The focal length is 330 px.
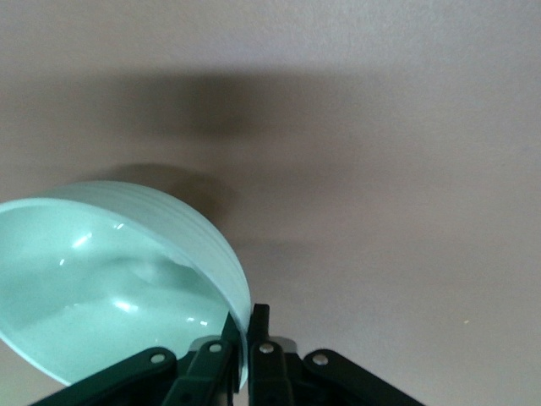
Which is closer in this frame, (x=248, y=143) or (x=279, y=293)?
(x=248, y=143)

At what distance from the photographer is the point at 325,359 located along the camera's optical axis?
0.108 metres

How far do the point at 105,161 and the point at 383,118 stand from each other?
154 mm

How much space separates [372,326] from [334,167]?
0.123 metres

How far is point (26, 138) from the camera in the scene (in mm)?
183

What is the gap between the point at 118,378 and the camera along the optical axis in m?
0.100

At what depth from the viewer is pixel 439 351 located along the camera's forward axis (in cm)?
23.5

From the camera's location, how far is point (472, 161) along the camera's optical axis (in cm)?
17.0

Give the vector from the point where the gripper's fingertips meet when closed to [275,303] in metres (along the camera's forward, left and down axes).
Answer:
(0.061, -0.013, 0.008)

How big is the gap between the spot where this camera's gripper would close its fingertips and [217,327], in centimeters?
3.2

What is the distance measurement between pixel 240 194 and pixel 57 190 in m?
0.091

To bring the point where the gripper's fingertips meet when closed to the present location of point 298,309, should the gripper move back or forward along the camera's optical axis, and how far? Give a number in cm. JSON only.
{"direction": "forward", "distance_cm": 6.2}

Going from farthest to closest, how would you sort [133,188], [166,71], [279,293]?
1. [279,293]
2. [166,71]
3. [133,188]

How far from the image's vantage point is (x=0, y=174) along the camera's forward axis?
19.4 centimetres

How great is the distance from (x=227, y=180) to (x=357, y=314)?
0.421 ft

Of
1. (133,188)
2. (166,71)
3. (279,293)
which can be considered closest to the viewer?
(133,188)

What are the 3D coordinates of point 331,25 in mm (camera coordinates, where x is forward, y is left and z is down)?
(147, -27, -81)

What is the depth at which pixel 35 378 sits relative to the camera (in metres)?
0.279

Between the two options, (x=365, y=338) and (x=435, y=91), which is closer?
(x=435, y=91)

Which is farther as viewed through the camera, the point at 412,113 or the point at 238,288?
the point at 412,113

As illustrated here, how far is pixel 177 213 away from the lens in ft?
0.438

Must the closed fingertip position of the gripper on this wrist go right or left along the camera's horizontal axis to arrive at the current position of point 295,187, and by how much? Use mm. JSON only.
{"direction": "right", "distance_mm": 24}

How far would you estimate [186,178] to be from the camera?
0.612ft

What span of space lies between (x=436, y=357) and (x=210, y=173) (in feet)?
0.686

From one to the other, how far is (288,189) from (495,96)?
11.1 cm

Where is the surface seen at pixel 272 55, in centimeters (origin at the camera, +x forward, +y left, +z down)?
(15.4, 0.0, -7.1)

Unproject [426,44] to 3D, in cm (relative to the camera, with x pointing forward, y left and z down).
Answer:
(14.7, -7.0, -7.3)
